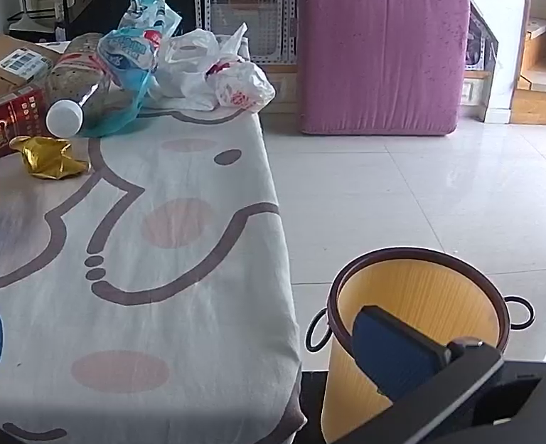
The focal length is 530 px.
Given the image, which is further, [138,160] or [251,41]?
[251,41]

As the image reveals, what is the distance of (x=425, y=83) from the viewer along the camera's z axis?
7.117 ft

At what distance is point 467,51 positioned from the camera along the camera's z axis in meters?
2.311

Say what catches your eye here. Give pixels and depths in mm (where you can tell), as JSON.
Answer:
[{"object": "table", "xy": [165, 250], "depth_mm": 343}, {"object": "clear plastic bottle", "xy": [84, 87]}, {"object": "yellow bin", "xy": [439, 292], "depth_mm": 772}, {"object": "gold wrapper", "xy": [49, 157], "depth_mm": 421}, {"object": "blue bag", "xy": [139, 43], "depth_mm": 483}]

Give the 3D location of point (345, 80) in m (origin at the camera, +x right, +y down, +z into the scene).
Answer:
(0.309, -0.573, 2.128)

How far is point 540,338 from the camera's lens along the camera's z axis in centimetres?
132.6

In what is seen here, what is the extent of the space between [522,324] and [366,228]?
610mm

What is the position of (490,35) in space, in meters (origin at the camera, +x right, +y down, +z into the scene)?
(1.074, -0.857, 2.287)

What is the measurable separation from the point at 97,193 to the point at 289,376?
0.739 ft

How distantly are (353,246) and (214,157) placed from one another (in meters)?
1.231

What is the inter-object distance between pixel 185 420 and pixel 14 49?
1.564ft

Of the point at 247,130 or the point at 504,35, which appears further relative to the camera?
the point at 504,35

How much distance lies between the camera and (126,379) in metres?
0.251

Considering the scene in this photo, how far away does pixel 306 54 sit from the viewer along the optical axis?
2075mm

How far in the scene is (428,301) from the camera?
0.787 m

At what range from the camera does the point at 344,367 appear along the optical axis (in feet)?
2.183

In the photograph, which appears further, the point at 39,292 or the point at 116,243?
the point at 116,243

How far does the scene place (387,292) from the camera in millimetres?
783
